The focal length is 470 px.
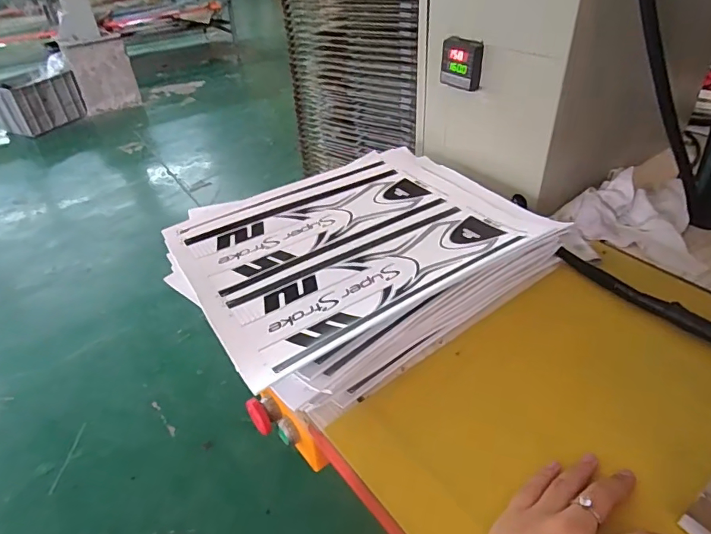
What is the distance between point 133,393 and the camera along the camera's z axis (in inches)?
57.18

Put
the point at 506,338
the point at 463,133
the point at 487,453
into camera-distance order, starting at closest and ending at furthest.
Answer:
the point at 487,453
the point at 506,338
the point at 463,133

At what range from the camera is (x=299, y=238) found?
0.494 metres

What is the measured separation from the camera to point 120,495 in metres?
1.181

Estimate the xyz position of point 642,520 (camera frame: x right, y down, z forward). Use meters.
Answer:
(0.192, 0.169, 0.318)

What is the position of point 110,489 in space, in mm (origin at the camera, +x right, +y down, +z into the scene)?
(-615, 557, 1190)

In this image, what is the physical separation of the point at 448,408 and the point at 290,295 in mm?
166

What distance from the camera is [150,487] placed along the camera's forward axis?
1.206 m

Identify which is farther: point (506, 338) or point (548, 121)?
point (548, 121)

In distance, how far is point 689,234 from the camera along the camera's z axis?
0.564 m

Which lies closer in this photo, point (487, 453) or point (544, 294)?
point (487, 453)

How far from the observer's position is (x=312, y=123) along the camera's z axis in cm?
195.1

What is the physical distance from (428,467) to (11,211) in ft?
8.733

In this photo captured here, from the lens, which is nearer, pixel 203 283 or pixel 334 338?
pixel 334 338

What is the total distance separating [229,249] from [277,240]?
0.050 meters

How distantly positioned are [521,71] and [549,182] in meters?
0.130

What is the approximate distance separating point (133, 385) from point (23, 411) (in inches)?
12.73

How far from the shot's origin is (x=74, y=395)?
1.474 m

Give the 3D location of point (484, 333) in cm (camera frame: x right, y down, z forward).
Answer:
(12.4, 6.4, 45.6)

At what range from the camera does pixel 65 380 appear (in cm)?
153.0

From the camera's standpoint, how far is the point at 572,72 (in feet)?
1.561

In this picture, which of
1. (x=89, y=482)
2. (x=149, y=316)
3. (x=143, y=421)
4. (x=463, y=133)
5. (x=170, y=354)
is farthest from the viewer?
(x=149, y=316)

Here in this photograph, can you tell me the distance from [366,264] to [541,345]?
18.0 centimetres
